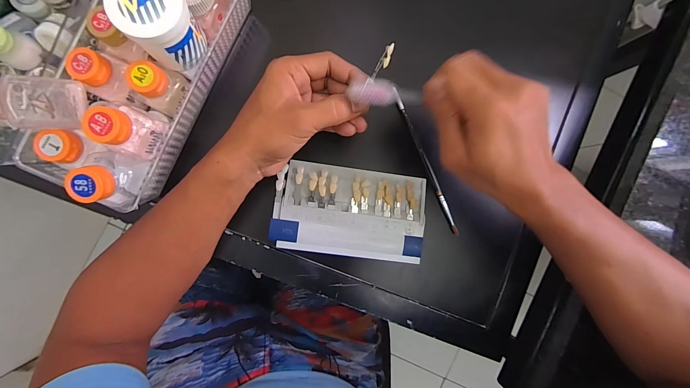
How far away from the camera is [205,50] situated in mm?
295

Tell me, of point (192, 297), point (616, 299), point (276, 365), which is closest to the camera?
point (616, 299)

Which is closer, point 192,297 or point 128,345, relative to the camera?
point 128,345

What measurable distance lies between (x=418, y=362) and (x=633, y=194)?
0.952m

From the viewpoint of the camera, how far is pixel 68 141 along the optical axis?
0.268m

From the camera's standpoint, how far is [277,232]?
0.340 meters

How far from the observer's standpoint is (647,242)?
10.13 inches

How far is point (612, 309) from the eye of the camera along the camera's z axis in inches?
10.42

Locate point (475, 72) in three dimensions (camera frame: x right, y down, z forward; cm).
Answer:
(10.1, -9.5, 23.7)

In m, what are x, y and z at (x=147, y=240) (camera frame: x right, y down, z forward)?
(-0.184, 0.043, 0.283)

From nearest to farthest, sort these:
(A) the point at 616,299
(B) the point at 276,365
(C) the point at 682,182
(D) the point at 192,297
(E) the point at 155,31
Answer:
(E) the point at 155,31
(A) the point at 616,299
(C) the point at 682,182
(B) the point at 276,365
(D) the point at 192,297

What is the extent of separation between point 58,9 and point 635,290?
57.4 cm

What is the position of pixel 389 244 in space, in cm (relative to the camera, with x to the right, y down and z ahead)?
(5.1, 5.9, 35.1)

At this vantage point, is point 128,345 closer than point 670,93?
Yes

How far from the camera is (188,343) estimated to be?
44.0 centimetres

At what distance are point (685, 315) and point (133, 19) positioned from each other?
1.599 ft

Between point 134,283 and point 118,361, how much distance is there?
7.4cm

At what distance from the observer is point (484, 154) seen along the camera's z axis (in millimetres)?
243

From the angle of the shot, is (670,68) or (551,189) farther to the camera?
(670,68)

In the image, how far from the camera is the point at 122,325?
0.282 meters

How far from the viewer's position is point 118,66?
0.294 metres

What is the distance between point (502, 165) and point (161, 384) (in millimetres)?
493

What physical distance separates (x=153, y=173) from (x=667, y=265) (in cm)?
46.5
